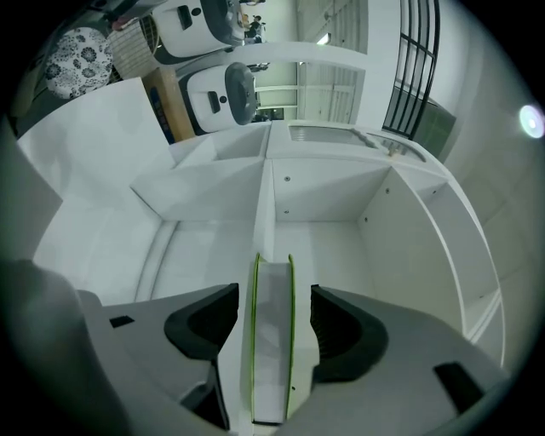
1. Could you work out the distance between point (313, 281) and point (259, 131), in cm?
around 54.4 centimetres
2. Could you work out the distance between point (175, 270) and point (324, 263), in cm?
around 48.3 centimetres
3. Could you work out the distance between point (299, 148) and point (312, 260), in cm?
around 29.8 centimetres
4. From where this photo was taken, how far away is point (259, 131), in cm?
around 43.6 centimetres
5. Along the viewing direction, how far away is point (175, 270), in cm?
around 36.2 centimetres
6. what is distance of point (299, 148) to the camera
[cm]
around 25.8 centimetres
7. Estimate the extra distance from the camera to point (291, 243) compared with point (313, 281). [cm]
around 7.5 centimetres
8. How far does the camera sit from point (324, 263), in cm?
around 34.7 centimetres
